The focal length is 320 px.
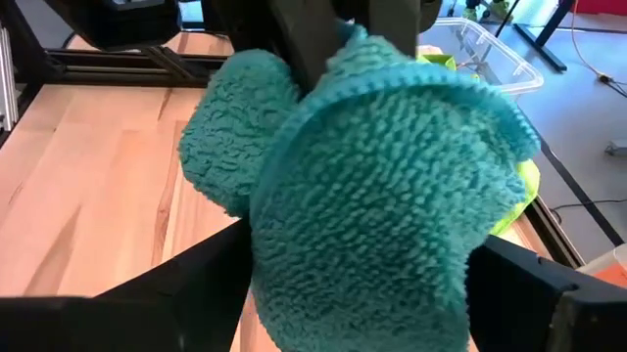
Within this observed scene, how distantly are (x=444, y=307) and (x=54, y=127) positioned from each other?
57.3 centimetres

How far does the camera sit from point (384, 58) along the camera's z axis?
6.8 centimetres

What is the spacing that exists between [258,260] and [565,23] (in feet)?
14.125

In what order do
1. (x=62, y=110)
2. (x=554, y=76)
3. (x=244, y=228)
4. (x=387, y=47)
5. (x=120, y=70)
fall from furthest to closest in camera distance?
(x=554, y=76) → (x=120, y=70) → (x=62, y=110) → (x=244, y=228) → (x=387, y=47)

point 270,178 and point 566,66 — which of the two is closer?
point 270,178

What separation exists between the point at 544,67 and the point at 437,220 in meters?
3.279

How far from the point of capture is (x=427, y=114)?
0.065 metres

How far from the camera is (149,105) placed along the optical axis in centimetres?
51.1

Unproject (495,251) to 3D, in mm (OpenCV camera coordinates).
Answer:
(43, 19, 77)

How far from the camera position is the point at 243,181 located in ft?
0.277

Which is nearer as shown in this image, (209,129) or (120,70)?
(209,129)

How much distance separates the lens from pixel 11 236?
0.350 meters

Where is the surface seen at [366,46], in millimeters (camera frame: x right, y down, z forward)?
(10, -28, 69)

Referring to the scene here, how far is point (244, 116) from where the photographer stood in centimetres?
8.4

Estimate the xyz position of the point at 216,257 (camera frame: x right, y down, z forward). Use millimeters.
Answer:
(-25, 20, 76)

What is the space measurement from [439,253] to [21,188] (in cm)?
50.8

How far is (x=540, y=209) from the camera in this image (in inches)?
17.95

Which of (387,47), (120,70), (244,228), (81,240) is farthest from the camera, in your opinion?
(120,70)

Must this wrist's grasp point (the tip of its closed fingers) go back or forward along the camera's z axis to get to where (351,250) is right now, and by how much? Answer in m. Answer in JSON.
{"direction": "back", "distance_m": 0.037}

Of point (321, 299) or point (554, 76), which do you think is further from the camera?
point (554, 76)

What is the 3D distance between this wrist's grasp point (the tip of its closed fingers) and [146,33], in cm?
11.1

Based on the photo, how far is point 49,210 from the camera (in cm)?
37.5

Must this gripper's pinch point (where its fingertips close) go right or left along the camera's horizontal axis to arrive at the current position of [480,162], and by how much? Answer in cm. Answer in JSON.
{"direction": "right", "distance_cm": 2.4}

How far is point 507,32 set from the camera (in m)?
2.993

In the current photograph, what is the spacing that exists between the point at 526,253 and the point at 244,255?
7.4 centimetres

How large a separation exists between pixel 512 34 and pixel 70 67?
3519 millimetres

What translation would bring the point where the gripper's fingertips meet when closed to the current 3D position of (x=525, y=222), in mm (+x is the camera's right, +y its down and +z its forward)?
(289, 49, 348)
